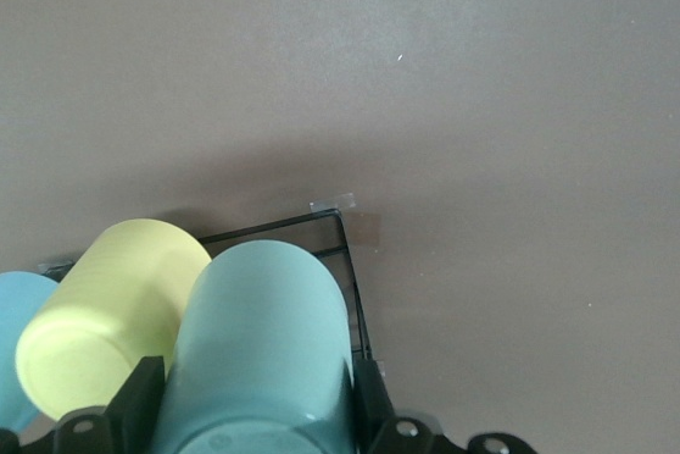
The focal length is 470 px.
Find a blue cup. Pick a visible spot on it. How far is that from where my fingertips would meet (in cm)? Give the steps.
Where the fingertips would meet: pixel (262, 381), depth ≈ 16.4 cm
Blue cup: pixel (256, 420), depth ≈ 11.8 cm
Forward = object depth − fingertip depth = 11.8 − 16.4 = -4.6 cm
Right of the fingertips ≈ 0.2 cm
Down from the fingertips ≈ -0.7 cm
Total distance = √(forward² + right² + down²) = √((-4.6)² + 0.2² + (-0.7)²) = 4.7 cm
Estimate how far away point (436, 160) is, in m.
0.316
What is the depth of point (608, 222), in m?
0.319
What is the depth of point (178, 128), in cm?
32.0
